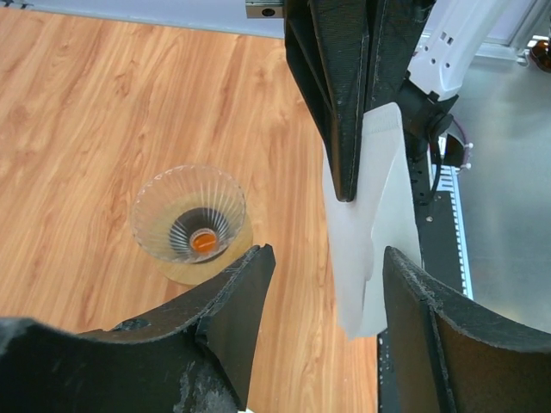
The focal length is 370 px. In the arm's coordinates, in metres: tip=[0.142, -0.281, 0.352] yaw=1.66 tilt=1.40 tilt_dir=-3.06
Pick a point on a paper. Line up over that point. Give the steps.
Paper: at (372, 224)
Where the gripper would land: (308, 363)
Gap right in the picture ≈ 0.019 m
Gap up in the picture ≈ 0.010 m
Picture right, in the arm's axes = (cos(yaw), sin(yaw)) = (cos(1.66), sin(1.66)) = (-0.089, 0.996)
Picture up, in the arm's axes = (-sin(yaw), cos(yaw)) = (-0.996, -0.089)
Move = gap right × picture right + gap up × picture up = 0.019 × (-0.089, 0.996) + 0.010 × (-0.996, -0.089) = (-0.012, 0.018) m
New position = tip + move = (0.142, -0.281) + (-0.012, 0.018) = (0.130, -0.263) m
Length of the move = √((-0.012)² + 0.018²) = 0.022 m
Already lined up (within 0.02 m)? 0.022 ≥ 0.02, so no
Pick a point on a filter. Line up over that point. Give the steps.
Filter: at (189, 206)
Where the gripper would land: (308, 363)
Gap right in the picture ≈ -0.123 m
Gap up in the picture ≈ 0.121 m
Picture right, in the arm's axes = (cos(yaw), sin(yaw)) = (cos(1.66), sin(1.66)) = (-0.089, 0.996)
Picture up, in the arm's axes = (-sin(yaw), cos(yaw)) = (-0.996, -0.089)
Move = gap right × picture right + gap up × picture up = -0.123 × (-0.089, 0.996) + 0.121 × (-0.996, -0.089) = (-0.110, -0.133) m
New position = tip + move = (0.142, -0.281) + (-0.110, -0.133) = (0.032, -0.414) m
Length of the move = √((-0.110)² + (-0.133)²) = 0.173 m
Already lined up (within 0.02 m)? 0.173 ≥ 0.02, so no
